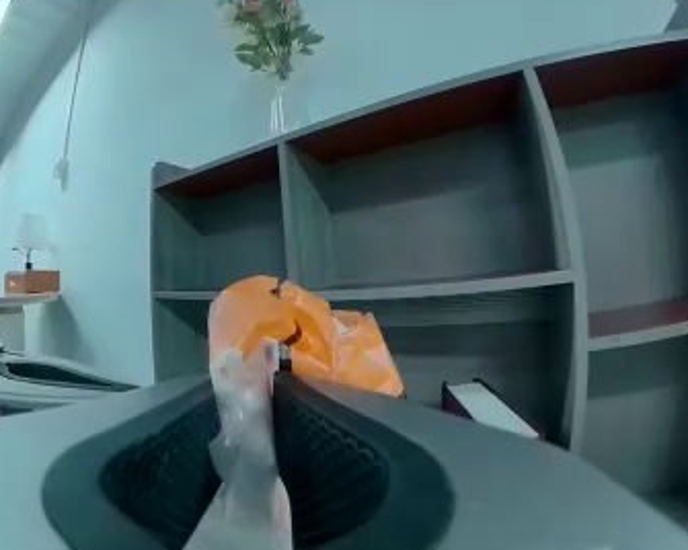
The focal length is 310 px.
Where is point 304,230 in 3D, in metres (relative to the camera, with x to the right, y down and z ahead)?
(-0.052, -0.060, 0.422)

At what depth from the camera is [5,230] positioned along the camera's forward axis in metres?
1.537

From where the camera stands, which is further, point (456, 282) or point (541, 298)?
point (541, 298)

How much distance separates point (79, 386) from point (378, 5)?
2.225 ft

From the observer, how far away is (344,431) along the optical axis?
7.9 centimetres

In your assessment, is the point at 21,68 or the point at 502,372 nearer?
the point at 502,372

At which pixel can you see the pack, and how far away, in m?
(302, 333), 0.113 m

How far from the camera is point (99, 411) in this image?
2.33 inches

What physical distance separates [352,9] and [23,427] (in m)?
0.694

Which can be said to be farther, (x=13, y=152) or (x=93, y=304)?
(x=13, y=152)

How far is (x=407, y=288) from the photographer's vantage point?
33.8cm

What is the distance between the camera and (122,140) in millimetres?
777

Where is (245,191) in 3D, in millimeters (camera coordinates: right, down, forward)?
(-191, -164, 574)

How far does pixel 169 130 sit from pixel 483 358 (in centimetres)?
85.7

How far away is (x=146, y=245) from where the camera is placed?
720 mm

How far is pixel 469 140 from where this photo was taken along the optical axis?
42.6cm

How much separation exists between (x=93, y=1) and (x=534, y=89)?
87.42 inches

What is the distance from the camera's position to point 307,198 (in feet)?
1.432
